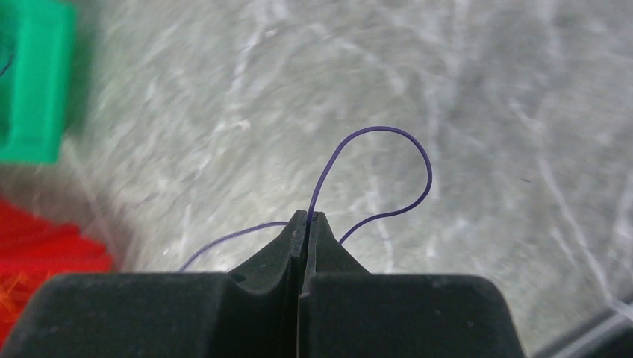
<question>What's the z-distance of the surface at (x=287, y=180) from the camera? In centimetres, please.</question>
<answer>About 25.4 cm.</answer>
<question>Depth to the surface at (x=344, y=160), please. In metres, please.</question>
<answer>About 0.247 m.</answer>
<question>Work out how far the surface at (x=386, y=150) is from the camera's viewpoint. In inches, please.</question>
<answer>About 9.5 in.</answer>
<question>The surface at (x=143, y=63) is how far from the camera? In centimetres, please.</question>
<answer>About 26.1 cm.</answer>
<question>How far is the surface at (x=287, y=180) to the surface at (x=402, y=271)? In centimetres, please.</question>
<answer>About 11.3 cm.</answer>
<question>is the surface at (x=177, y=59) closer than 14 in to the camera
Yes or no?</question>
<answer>Yes.</answer>
